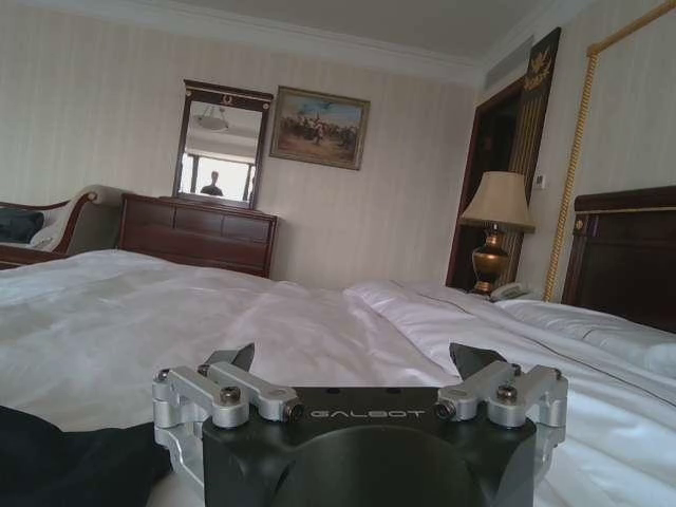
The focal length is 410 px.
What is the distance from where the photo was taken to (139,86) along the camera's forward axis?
3.408 meters

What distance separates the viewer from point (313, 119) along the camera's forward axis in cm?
352.0

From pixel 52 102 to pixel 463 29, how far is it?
3338 millimetres

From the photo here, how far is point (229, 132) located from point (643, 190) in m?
2.893

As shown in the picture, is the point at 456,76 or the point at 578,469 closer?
the point at 578,469

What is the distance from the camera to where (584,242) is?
6.178 feet

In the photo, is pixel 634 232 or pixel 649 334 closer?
pixel 649 334

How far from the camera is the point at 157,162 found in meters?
3.463

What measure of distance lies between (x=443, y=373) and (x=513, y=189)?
183.4cm

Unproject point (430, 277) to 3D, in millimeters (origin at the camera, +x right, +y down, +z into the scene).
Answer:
(868, 176, 3701)

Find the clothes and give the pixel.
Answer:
(74, 459)

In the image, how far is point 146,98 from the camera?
342.0 centimetres

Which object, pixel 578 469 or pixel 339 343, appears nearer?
pixel 578 469

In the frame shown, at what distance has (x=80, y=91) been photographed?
337.8cm

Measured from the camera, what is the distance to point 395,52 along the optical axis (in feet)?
11.606

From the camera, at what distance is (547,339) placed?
0.774 meters

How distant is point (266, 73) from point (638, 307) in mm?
3117

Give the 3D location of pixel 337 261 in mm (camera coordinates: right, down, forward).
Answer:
(36, 34, 3632)
